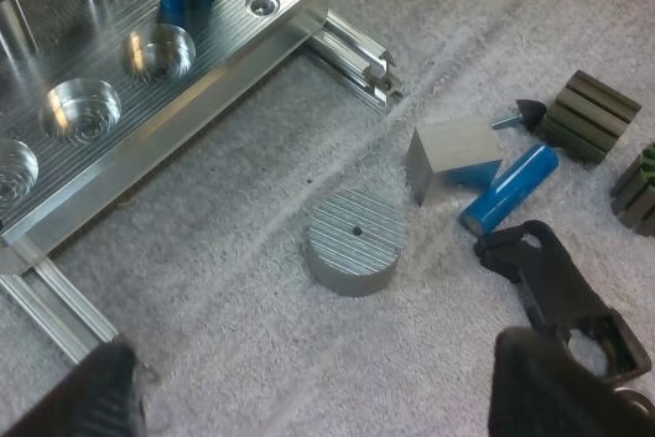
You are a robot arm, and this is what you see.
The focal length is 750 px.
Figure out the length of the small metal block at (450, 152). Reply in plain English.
The longest visible dimension of the small metal block at (450, 152) is 5.3 cm.
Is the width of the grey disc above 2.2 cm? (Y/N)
Y.
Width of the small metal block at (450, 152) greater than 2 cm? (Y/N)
Y.
